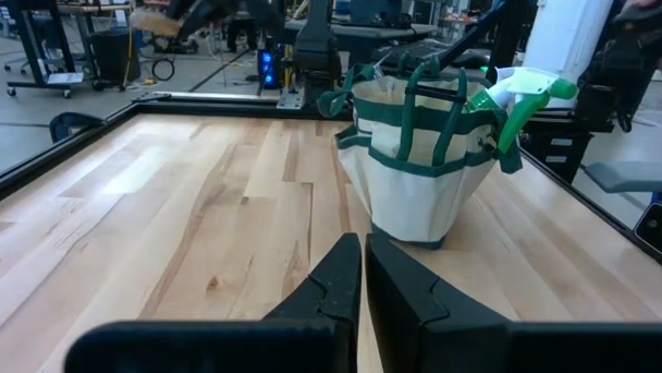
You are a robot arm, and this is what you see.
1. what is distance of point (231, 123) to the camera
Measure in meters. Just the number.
0.637
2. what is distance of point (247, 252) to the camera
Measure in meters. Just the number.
0.363
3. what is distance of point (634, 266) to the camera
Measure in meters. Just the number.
0.374
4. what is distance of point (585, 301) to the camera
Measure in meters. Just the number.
0.329
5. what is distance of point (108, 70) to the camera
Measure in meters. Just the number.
3.141
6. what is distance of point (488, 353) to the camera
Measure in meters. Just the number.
0.040
